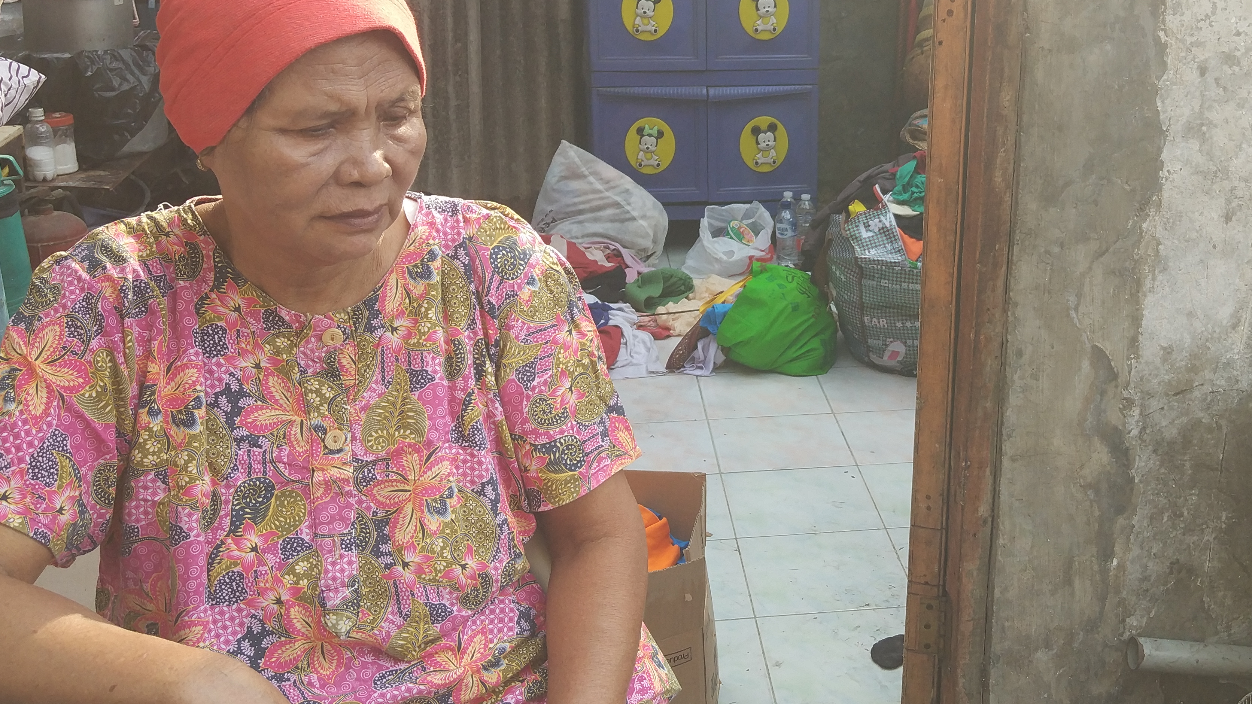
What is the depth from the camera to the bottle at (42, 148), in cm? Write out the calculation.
Edges: (35, 107), (41, 181)
Real size across the line of sight ≈ 15.4 cm
Apparent size = √((41 − 35)² + (181 − 107)²) = 74 px
Focal length ≈ 1360 px
Depth = focal length × real size / apparent size = 1360 × 15.4 / 74 = 283.0 cm
